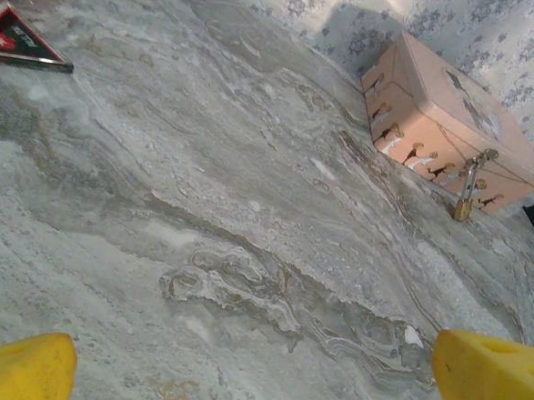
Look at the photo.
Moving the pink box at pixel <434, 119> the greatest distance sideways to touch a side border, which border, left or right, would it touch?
left

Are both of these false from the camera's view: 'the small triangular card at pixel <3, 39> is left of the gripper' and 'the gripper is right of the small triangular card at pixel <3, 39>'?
no

